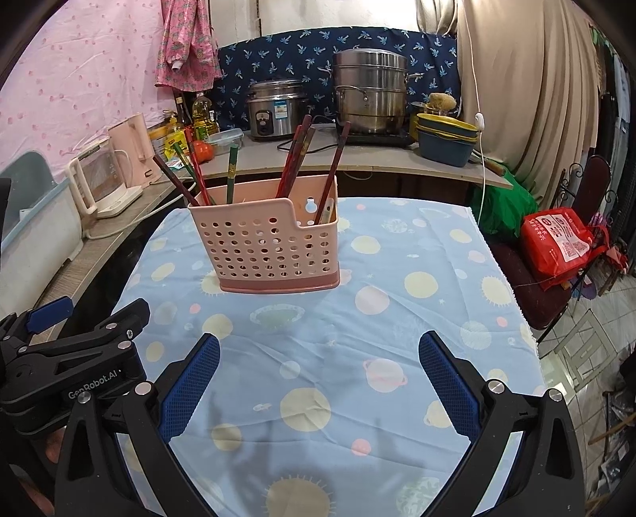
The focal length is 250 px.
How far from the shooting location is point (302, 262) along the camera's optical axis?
12.69 inches

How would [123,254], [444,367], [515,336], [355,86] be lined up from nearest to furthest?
[444,367]
[515,336]
[123,254]
[355,86]

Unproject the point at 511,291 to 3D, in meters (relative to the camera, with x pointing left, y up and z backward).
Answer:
(-0.327, -0.042, -0.327)

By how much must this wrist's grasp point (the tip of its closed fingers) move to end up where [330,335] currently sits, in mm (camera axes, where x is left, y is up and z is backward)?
(-12, -48, -166)

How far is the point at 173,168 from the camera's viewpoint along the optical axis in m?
0.687

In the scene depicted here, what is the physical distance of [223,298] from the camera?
351 millimetres

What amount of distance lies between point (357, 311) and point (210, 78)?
1.243 metres

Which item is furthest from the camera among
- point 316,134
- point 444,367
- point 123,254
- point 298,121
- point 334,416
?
point 316,134

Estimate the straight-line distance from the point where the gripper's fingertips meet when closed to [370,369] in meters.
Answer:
0.160

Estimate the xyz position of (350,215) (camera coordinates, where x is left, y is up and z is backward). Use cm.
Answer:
(-6.2, 10.6, -49.4)

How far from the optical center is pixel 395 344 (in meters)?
0.278

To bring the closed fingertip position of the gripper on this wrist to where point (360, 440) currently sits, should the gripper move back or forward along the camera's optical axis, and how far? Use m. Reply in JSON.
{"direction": "forward", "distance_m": 0.070}

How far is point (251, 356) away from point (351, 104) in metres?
0.821

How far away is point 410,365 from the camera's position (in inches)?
10.05

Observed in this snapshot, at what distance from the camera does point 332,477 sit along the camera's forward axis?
0.561 feet

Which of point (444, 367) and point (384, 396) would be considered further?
point (384, 396)

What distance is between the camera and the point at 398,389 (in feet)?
0.775

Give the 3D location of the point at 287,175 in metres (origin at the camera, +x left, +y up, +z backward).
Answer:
(0.040, 0.115, -0.294)

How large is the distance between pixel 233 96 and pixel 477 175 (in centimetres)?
118.1

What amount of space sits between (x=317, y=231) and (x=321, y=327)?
0.119 metres

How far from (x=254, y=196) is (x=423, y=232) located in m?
0.315

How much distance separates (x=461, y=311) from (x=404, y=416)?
0.172 meters

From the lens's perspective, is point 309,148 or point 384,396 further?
point 309,148

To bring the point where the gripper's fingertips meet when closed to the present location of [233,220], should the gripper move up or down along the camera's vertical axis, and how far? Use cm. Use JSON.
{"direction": "up", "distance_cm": 9.1}

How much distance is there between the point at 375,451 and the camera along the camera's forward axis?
188 millimetres

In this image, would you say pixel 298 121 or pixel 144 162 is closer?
pixel 144 162

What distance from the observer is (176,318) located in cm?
32.4
